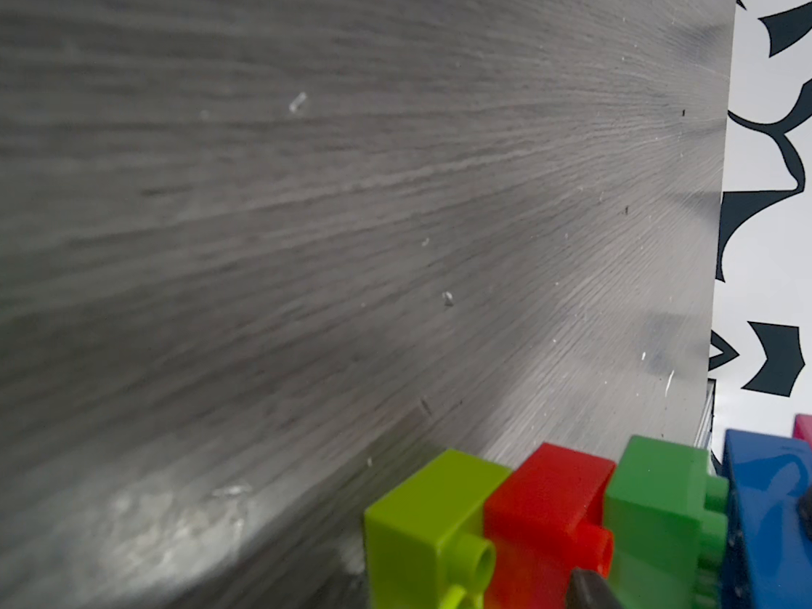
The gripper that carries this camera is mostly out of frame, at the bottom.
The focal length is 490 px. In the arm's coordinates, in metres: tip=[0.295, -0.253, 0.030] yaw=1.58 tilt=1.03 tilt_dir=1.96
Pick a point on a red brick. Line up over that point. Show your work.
Red brick: at (547, 549)
Where the gripper would land: (457, 601)
Gap right in the picture ≈ 0.007 m
Gap up in the picture ≈ 0.011 m
Picture right, in the arm's axes = (cos(yaw), sin(yaw)) = (cos(1.58), sin(1.58)) = (-0.009, 1.000)
Picture up, in the arm's axes = (-sin(yaw), cos(yaw)) = (-1.000, -0.009)
Move = gap right * picture right + gap up * picture up = 0.007 * (-0.009, 1.000) + 0.011 * (-1.000, -0.009) = (-0.011, 0.007) m
Target = tip + move = (0.295, -0.253) + (-0.011, 0.007) = (0.284, -0.246) m
Distance to move = sqrt((-0.011)^2 + 0.007^2) = 0.013 m
Lined up already (within 0.02 m)? 0.013 < 0.02, so yes
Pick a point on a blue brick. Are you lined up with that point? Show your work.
Blue brick: at (804, 586)
Where the gripper would land: (457, 601)
Gap right in the picture ≈ 0.019 m
Gap up in the picture ≈ 0.012 m
Picture right, in the arm's axes = (cos(yaw), sin(yaw)) = (cos(1.58), sin(1.58)) = (-0.009, 1.000)
Picture up, in the arm's axes = (-sin(yaw), cos(yaw)) = (-1.000, -0.009)
Move = gap right * picture right + gap up * picture up = 0.019 * (-0.009, 1.000) + 0.012 * (-1.000, -0.009) = (-0.012, 0.019) m
Target = tip + move = (0.295, -0.253) + (-0.012, 0.019) = (0.283, -0.234) m
Distance to move = sqrt((-0.012)^2 + 0.019^2) = 0.022 m
Lined up (within 0.02 m)? 0.022 >= 0.02, so no
